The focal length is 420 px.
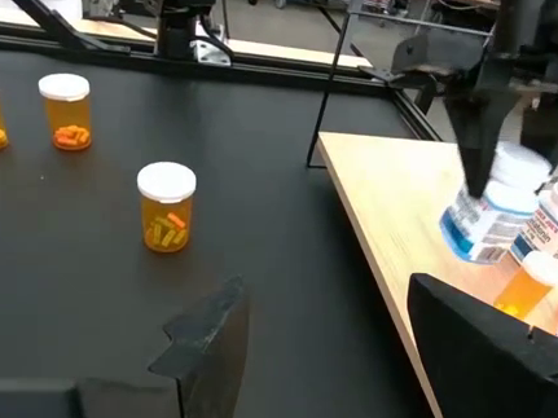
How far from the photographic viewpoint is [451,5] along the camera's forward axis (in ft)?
9.424

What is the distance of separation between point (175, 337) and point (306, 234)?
0.349 meters

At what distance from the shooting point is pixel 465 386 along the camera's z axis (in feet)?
0.251

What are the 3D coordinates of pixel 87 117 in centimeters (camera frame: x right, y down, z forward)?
(-20.0, -9.6, 44.4)

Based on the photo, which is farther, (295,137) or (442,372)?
(295,137)

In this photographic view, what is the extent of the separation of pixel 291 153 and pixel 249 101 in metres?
0.134

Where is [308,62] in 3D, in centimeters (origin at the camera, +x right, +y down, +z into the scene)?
(5.2, -25.3, 73.0)

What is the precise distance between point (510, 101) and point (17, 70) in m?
0.576

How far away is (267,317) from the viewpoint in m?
0.331

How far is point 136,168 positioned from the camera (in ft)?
1.455

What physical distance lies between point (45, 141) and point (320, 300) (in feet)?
1.097

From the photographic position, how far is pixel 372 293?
37.3cm

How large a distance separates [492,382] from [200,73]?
0.635 meters

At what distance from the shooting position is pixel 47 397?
0.035m

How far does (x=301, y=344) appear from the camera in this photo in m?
0.318

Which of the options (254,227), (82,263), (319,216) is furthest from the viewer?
(319,216)

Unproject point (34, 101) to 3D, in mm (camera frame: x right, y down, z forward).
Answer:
(-291, -128, 505)

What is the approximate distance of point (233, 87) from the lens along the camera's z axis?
63.6cm

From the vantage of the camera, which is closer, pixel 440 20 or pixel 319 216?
pixel 319 216

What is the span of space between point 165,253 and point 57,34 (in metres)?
0.412

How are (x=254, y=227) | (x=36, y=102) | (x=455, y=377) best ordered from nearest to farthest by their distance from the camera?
1. (x=455, y=377)
2. (x=254, y=227)
3. (x=36, y=102)

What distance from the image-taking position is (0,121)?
0.423m
